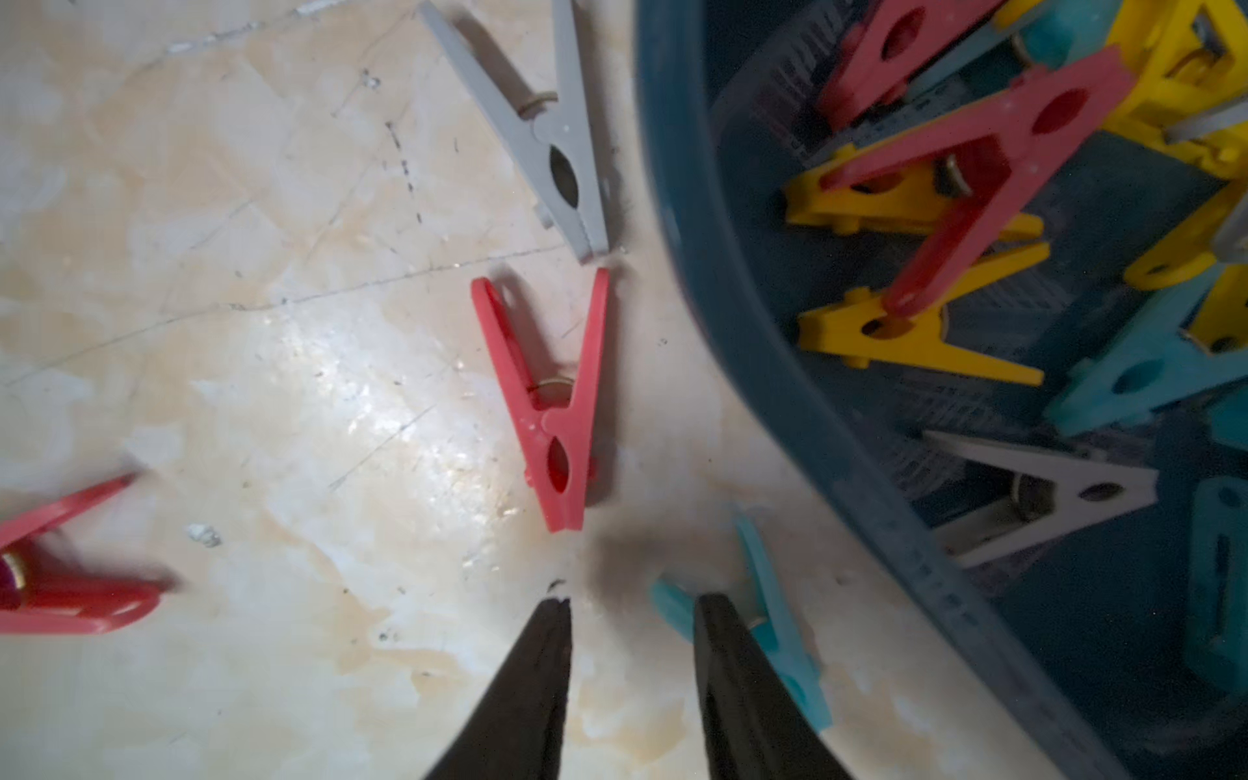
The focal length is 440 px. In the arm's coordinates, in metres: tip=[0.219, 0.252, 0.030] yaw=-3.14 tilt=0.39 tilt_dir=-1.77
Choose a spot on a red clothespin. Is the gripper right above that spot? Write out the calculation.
Red clothespin: at (552, 429)
Going straight down, the gripper lands at: (624, 583)
Gap right in the image ≈ -0.017 m
Gap up in the image ≈ 0.041 m
Image right, in the arm's axes = (cos(yaw), sin(yaw)) = (cos(-3.14), sin(-3.14)) = (-1.000, -0.002)
Image up, in the arm's axes = (-sin(yaw), cos(yaw)) = (0.002, -1.000)
Move = gap right × image right + gap up × image up = -0.017 × (-1.000, -0.002) + 0.041 × (0.002, -1.000) = (0.017, -0.041) m
Goal = tip + move = (0.219, 0.252) + (0.017, -0.041) = (0.236, 0.211) m
Distance to move = √(0.017² + (-0.041)²) = 0.044 m
Lined up (within 0.02 m)? 0.044 ≥ 0.02, so no
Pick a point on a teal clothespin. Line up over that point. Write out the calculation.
Teal clothespin: at (777, 635)
Going straight down, the gripper lands at: (624, 583)
Gap right in the image ≈ 0.039 m
Gap up in the image ≈ -0.011 m
Image right, in the arm's axes = (cos(yaw), sin(yaw)) = (cos(-3.14), sin(-3.14)) = (-1.000, -0.002)
Image up, in the arm's axes = (-sin(yaw), cos(yaw)) = (0.002, -1.000)
Move = gap right × image right + gap up × image up = 0.039 × (-1.000, -0.002) + (-0.011) × (0.002, -1.000) = (-0.039, 0.011) m
Goal = tip + move = (0.219, 0.252) + (-0.039, 0.011) = (0.180, 0.263) m
Distance to move = √((-0.039)² + 0.011²) = 0.041 m
Lined up before moving (within 0.02 m)? 0.041 ≥ 0.02, so no
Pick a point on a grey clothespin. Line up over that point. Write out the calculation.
Grey clothespin: at (548, 136)
Going straight down, the gripper lands at: (624, 583)
Gap right in the image ≈ -0.018 m
Gap up in the image ≈ 0.098 m
Image right, in the arm's axes = (cos(yaw), sin(yaw)) = (cos(-3.14), sin(-3.14)) = (-1.000, -0.002)
Image up, in the arm's axes = (-sin(yaw), cos(yaw)) = (0.002, -1.000)
Move = gap right × image right + gap up × image up = -0.018 × (-1.000, -0.002) + 0.098 × (0.002, -1.000) = (0.018, -0.098) m
Goal = tip + move = (0.219, 0.252) + (0.018, -0.098) = (0.237, 0.154) m
Distance to move = √(0.018² + (-0.098)²) = 0.100 m
Lined up before moving (within 0.02 m)? 0.100 ≥ 0.02, so no
